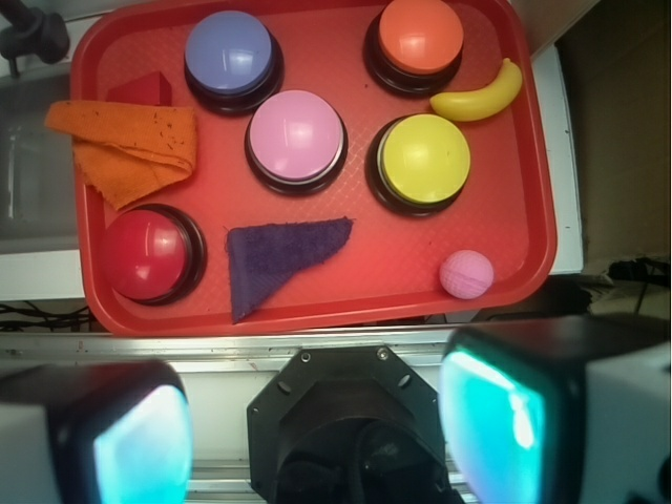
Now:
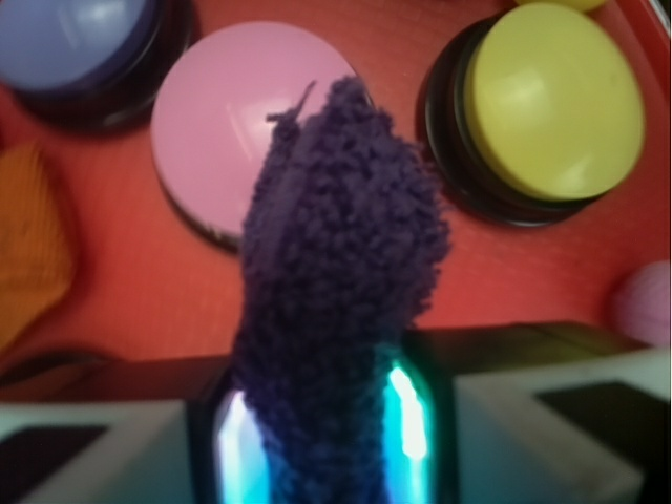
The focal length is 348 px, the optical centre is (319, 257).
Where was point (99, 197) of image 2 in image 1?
[210, 143]
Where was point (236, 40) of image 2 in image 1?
[296, 96]
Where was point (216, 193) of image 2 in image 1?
[269, 154]
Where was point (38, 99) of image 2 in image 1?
[202, 90]
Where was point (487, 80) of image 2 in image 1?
[390, 141]
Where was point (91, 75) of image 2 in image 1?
[231, 90]
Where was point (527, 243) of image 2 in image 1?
[406, 225]
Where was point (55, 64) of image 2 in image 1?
[217, 79]
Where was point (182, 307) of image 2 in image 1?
[233, 204]
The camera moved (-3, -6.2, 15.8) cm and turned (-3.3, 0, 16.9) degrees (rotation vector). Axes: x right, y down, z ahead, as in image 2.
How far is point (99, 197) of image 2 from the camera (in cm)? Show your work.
In image 1: (210, 143)
Lens distortion: too large to triangulate
Depth by eye ~ 14.7 cm
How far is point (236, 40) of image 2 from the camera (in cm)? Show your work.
In image 1: (296, 96)
Lens distortion: too large to triangulate
Depth by eye ~ 11.4 cm
